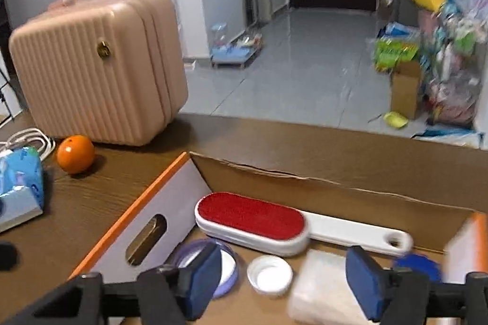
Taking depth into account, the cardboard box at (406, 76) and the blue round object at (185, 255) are 183 cm apart.
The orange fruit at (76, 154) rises 5 cm from the work surface.
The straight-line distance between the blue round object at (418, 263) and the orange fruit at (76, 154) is 48 cm.
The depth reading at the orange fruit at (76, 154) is 46 cm.
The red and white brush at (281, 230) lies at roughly 35 cm from the camera.
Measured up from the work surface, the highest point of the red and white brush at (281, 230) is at 3 cm.
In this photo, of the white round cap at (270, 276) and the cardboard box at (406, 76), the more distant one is the cardboard box.
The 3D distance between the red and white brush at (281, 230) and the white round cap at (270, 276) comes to 5 cm.
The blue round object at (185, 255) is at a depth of 35 cm.
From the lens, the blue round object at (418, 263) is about 32 cm away.
